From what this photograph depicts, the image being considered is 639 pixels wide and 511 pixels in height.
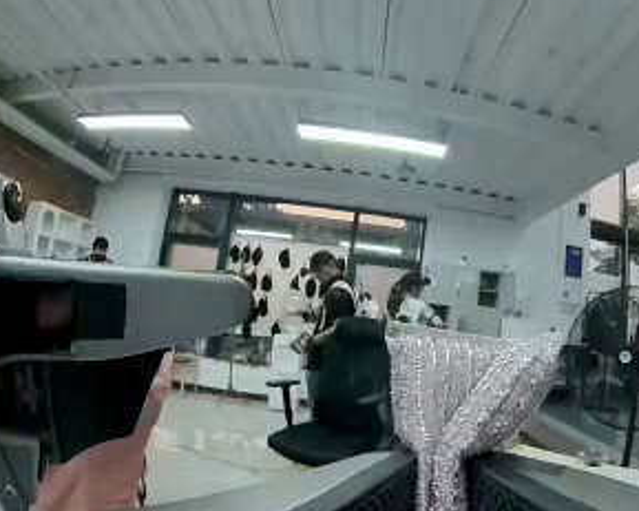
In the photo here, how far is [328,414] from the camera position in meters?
1.874

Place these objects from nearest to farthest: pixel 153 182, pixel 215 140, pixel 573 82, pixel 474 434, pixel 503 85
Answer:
pixel 474 434, pixel 573 82, pixel 503 85, pixel 215 140, pixel 153 182

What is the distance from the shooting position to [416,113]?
258.0 centimetres

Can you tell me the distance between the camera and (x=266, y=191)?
4515 mm

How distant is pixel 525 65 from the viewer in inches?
70.02

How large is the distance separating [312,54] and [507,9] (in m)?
1.342

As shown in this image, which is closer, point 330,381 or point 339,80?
point 330,381

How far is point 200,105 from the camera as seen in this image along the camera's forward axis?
10.441 ft

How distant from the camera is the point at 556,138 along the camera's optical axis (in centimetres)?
214.0

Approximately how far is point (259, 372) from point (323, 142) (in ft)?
8.573

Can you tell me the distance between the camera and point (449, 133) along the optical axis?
9.032 ft

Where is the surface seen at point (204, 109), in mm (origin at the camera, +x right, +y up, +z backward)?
(-1157, 1385, -3264)

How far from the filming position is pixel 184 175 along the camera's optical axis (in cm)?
473.3

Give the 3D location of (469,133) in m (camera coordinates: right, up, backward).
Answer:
(1.258, 1.116, -2.665)

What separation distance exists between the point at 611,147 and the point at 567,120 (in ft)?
1.526

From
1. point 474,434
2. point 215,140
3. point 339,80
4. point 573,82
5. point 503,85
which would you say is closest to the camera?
point 474,434

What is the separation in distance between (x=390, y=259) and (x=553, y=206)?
2075 millimetres

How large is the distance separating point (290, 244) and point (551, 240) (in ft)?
11.192

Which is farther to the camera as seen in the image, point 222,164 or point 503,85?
point 222,164

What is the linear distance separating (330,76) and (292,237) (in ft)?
7.620

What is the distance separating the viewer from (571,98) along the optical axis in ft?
6.138

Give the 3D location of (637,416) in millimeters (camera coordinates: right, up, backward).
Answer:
(1590, -856, -1069)
